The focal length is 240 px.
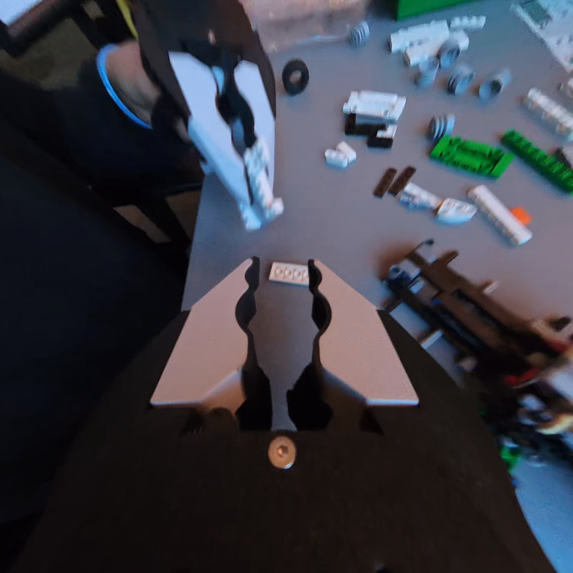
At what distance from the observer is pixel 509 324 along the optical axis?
0.467 ft

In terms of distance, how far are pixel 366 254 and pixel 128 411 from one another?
0.185 meters

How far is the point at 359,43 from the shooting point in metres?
0.286

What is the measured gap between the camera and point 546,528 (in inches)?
4.95

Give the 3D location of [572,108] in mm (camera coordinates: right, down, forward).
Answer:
(241, -150, 202)

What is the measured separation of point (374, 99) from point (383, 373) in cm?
28.4

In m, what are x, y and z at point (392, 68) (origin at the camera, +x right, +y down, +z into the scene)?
(0.117, -0.241, 0.266)

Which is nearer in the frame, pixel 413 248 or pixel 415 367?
pixel 415 367

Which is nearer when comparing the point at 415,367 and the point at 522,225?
the point at 415,367

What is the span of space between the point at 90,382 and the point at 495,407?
0.283 meters

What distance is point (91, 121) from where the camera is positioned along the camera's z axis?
10.16 inches

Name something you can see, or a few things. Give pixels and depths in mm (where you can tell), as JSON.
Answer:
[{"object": "black tyre", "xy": [295, 75]}, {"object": "flat white plate", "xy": [288, 273], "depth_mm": 206}]

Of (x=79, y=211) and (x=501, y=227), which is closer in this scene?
(x=501, y=227)

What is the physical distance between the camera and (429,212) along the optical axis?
7.89 inches

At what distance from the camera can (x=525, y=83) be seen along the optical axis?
0.221 meters

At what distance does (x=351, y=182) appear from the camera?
0.228 meters

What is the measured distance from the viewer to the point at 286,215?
0.232 m

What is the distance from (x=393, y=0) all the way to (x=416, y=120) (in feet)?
0.695
